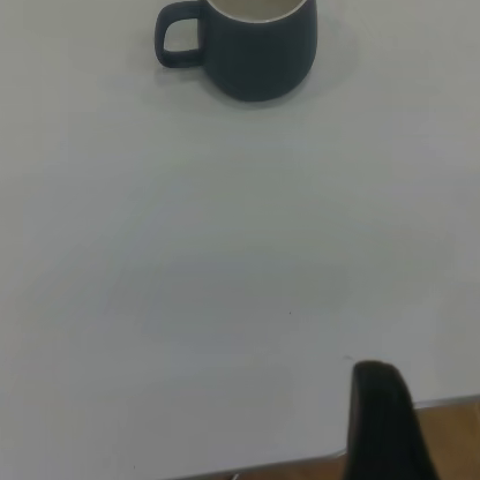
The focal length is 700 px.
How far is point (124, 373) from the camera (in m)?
0.49
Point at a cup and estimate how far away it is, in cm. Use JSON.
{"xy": [271, 55], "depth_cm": 52.9}
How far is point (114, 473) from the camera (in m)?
0.46
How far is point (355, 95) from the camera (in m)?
0.58
